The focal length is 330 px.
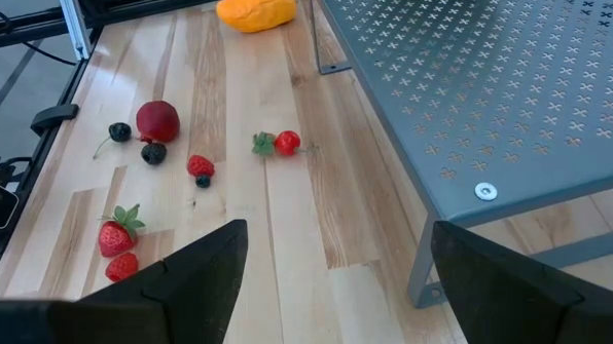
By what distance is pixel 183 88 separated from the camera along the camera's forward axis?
46.2 centimetres

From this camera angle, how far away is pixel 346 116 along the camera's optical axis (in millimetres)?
380

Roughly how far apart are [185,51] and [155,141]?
0.20 metres

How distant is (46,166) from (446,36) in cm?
45.3

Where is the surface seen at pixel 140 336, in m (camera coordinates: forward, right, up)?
(0.052, -0.026, -0.026)

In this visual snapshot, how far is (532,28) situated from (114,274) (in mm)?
361

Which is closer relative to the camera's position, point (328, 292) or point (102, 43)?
point (328, 292)

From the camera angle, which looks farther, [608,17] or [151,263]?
[151,263]

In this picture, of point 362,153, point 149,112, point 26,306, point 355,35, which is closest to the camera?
point 26,306

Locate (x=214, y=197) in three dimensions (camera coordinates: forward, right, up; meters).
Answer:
(0.336, -0.092, -0.026)

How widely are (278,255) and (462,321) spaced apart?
21.1 cm

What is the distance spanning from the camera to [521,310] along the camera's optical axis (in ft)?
0.22

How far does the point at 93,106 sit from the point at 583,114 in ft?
1.76

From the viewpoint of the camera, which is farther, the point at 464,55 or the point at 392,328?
the point at 392,328

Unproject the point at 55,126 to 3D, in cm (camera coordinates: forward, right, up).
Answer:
(45.2, -33.8, 6.1)

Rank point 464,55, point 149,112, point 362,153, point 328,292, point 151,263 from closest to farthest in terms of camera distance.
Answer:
point 464,55 < point 328,292 < point 151,263 < point 362,153 < point 149,112

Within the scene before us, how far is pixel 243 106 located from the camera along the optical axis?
0.42 metres

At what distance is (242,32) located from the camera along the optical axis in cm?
53.5

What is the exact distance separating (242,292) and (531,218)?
24.5 centimetres

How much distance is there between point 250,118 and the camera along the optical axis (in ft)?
1.32

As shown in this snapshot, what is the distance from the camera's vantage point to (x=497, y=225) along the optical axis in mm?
274

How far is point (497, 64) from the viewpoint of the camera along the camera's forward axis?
195mm

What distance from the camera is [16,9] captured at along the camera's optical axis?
64.3cm
